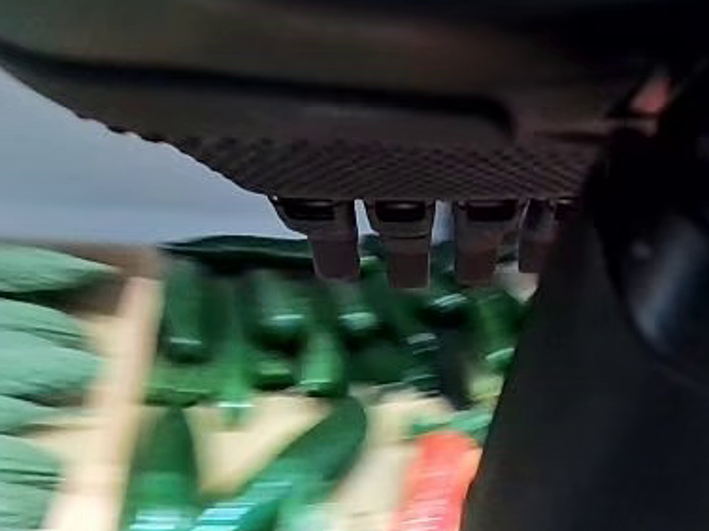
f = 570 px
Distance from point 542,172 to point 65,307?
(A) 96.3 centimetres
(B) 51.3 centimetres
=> B
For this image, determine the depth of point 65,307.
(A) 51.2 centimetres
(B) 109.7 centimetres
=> A
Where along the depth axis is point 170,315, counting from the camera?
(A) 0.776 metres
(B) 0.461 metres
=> B
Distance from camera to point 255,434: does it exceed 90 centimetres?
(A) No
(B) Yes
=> A
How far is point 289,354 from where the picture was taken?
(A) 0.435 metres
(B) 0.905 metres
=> A
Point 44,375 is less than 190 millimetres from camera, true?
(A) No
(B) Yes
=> A
